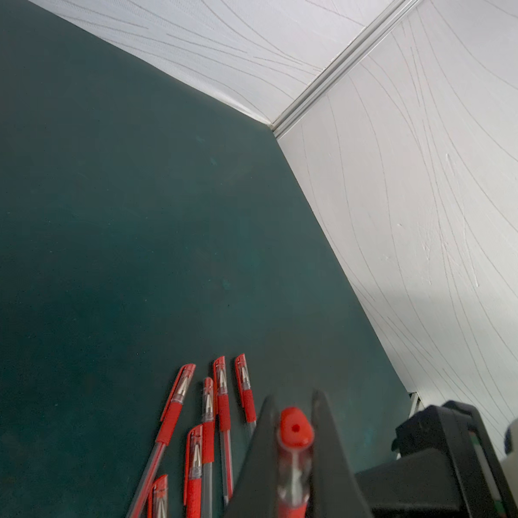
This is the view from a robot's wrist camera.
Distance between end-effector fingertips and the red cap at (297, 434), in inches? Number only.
0.8
